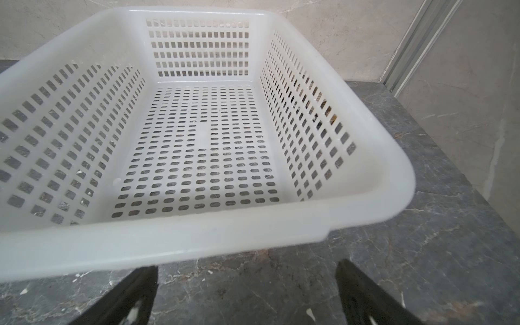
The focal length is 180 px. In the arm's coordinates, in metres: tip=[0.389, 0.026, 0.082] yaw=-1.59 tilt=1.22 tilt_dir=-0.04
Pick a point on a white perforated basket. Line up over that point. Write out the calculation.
White perforated basket: pixel (188, 138)
Where the gripper would land: (251, 266)
Offset right in the image ≈ -0.084 m
Offset up in the image ≈ 0.164 m
Image right, in the arm's axes = (cos(yaw), sin(yaw)) = (cos(-1.59), sin(-1.59)) = (-0.019, -1.000)
Image up, in the arm's axes = (-sin(yaw), cos(yaw)) = (1.000, -0.019)
Move = offset right × image right + offset up × image up = -0.084 × (-0.019, -1.000) + 0.164 × (1.000, -0.019) = (0.166, 0.081) m
Target = tip + move = (0.389, 0.026) + (0.166, 0.081) = (0.555, 0.107) m
Distance to move = √(0.166² + 0.081²) = 0.185 m
Lined up to begin with (within 0.02 m)? 0.185 ≥ 0.02, so no
